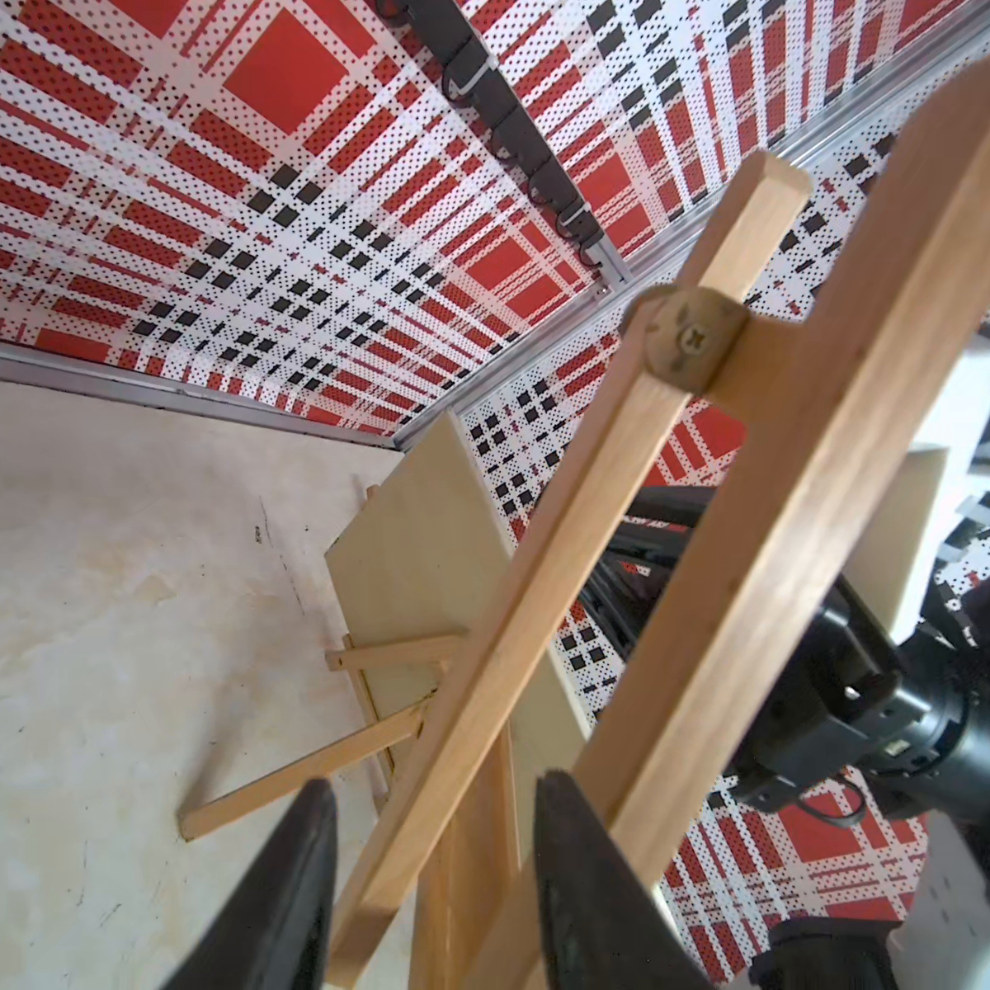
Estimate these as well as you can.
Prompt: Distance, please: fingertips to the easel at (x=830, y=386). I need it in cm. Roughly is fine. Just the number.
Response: 9

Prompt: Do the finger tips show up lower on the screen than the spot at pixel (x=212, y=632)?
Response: Yes

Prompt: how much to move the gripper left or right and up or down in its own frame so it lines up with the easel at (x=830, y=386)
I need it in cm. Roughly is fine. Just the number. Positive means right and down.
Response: 6, -6

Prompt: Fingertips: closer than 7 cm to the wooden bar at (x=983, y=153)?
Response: No

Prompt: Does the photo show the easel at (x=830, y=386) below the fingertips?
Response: No

